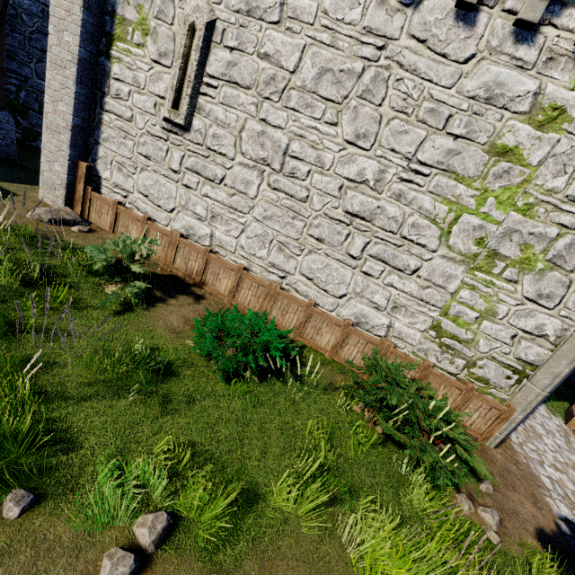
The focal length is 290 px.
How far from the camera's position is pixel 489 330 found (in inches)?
242

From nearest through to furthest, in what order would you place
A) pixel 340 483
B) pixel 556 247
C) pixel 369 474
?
1. pixel 340 483
2. pixel 369 474
3. pixel 556 247

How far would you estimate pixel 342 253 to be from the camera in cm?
666

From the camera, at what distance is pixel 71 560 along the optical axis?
103 inches

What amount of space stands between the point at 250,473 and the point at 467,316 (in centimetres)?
530

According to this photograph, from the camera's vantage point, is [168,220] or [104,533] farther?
[168,220]

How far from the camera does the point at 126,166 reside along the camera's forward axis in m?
7.74

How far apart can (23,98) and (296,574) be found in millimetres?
17023

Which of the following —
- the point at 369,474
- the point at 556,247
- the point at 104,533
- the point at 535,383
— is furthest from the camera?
the point at 535,383

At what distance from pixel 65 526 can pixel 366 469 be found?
4029 mm

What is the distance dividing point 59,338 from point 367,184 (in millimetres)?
6347

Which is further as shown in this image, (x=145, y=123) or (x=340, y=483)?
(x=145, y=123)

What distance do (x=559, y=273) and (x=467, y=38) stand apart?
15.1 feet

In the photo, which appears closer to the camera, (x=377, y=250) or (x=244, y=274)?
(x=377, y=250)

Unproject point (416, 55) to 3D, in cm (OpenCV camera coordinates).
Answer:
(237, -427, 529)

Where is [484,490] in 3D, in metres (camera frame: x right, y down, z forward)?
(3.66, 3.77, 5.33)

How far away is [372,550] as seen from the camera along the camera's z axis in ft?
11.7

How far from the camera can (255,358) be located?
5.75m

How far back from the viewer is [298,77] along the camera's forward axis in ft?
19.5

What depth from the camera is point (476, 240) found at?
579 cm

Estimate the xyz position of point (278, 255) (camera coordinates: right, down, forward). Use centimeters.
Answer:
(-21, -79, 713)

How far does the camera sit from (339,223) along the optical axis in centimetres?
650

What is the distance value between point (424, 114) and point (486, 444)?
7.26 m
